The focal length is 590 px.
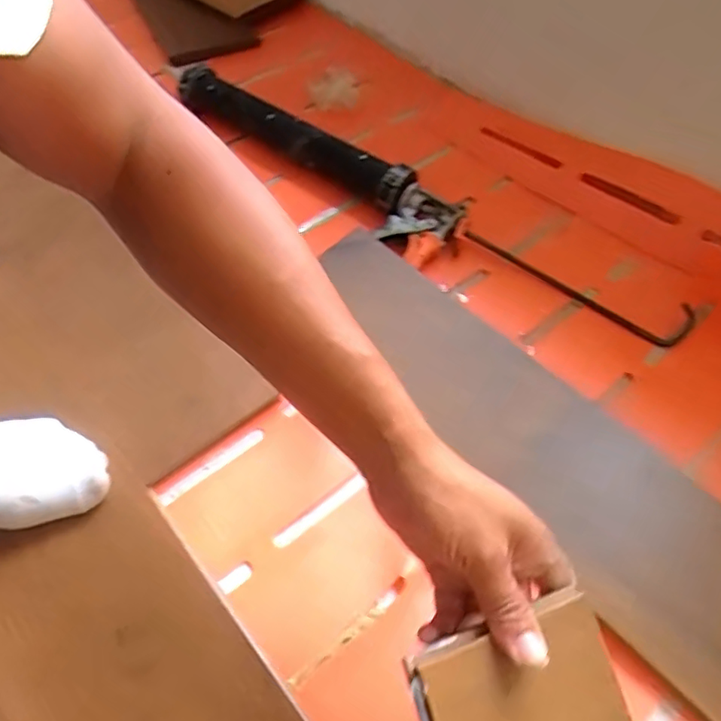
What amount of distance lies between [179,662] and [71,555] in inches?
5.25

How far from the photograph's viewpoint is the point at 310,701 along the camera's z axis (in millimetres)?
445

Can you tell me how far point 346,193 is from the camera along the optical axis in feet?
2.42

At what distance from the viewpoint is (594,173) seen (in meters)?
0.71

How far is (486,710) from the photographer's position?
0.31 m

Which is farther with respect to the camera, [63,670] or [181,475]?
[181,475]

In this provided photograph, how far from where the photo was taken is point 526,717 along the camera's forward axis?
312mm

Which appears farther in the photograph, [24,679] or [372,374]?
[24,679]

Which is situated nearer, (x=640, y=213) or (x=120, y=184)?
(x=120, y=184)

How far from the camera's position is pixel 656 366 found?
615 millimetres

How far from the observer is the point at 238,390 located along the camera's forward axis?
1.981 feet

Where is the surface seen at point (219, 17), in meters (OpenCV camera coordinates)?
(-0.247, -0.601, 1.026)

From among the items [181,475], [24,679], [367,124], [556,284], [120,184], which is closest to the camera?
[120,184]

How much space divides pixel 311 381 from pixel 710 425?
17.57 inches

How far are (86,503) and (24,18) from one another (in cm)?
38.3

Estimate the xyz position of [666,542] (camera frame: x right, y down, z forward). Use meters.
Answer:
(0.252, 0.150, 0.483)

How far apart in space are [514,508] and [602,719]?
0.395ft

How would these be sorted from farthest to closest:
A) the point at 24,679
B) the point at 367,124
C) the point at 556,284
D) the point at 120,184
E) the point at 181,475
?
the point at 367,124, the point at 556,284, the point at 181,475, the point at 24,679, the point at 120,184

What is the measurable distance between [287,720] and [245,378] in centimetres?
30.9

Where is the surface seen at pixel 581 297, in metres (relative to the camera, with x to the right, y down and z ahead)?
(0.248, -0.070, 0.656)

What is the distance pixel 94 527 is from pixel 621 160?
2.292ft

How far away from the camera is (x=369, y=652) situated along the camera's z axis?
462 millimetres

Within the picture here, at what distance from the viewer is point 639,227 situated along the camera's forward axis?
27.42 inches
